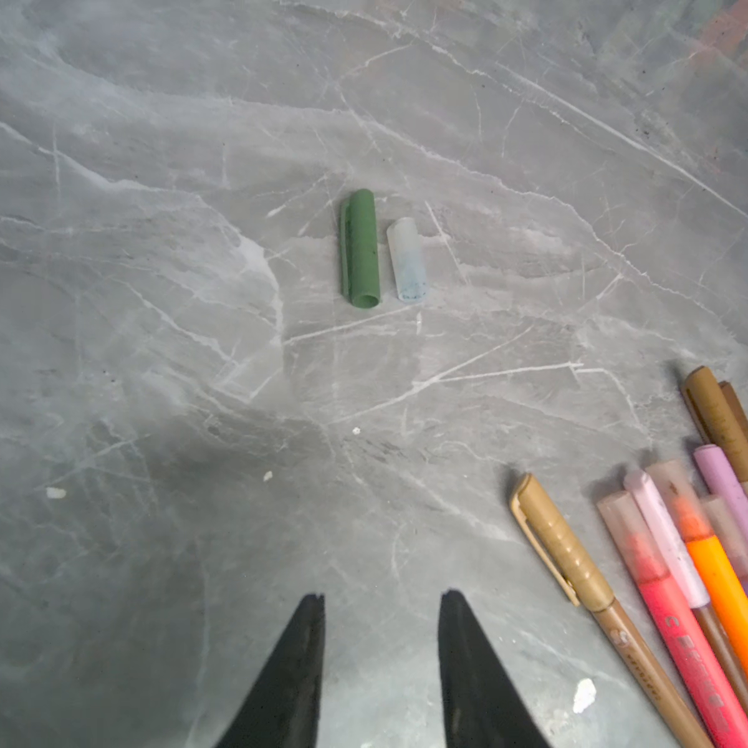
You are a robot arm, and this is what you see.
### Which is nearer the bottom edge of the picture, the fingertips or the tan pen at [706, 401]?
the fingertips

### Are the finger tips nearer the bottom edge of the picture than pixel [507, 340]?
yes

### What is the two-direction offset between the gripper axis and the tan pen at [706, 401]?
right 177 mm / down 24 mm

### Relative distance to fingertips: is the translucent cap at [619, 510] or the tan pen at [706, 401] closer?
translucent cap

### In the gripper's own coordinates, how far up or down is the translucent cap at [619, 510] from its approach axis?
down 50 mm

